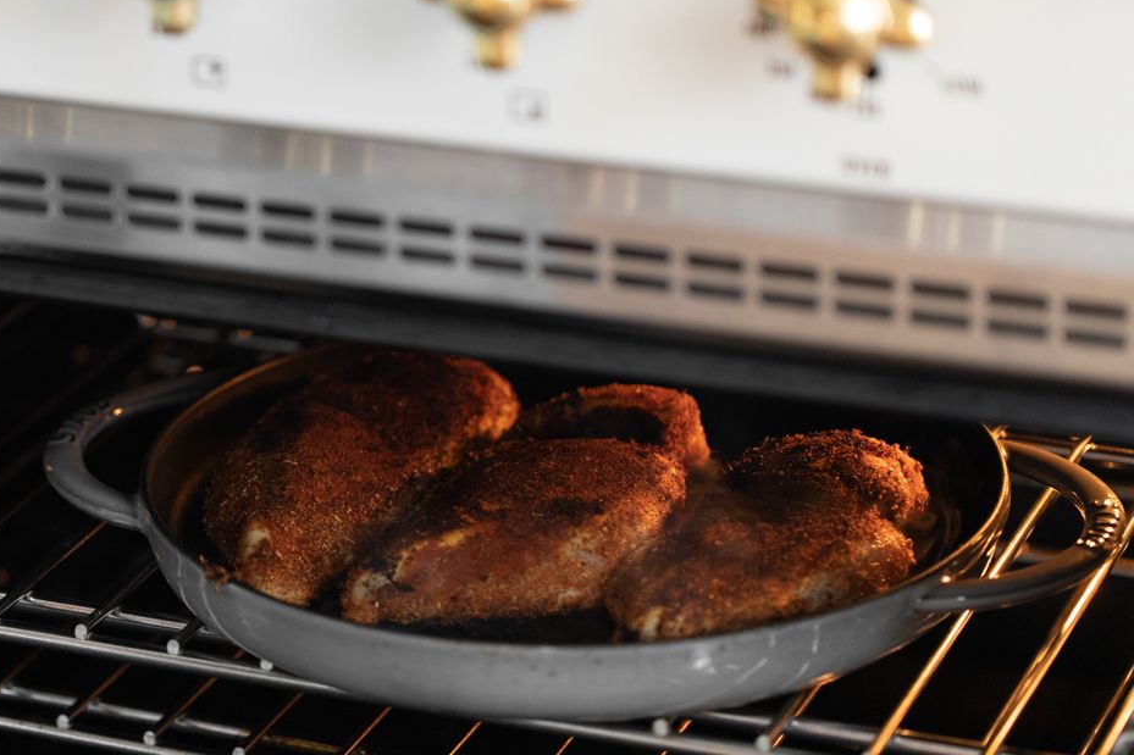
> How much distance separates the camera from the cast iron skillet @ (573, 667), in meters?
Approximately 0.902 meters
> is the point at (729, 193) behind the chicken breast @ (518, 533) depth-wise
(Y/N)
N
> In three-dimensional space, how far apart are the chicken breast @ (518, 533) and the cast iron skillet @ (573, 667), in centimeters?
Approximately 9.0 centimeters
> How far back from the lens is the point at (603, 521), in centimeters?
Approximately 98.7 centimeters
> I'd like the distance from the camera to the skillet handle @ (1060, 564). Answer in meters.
Approximately 0.922 meters
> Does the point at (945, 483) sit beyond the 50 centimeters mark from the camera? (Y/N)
Y
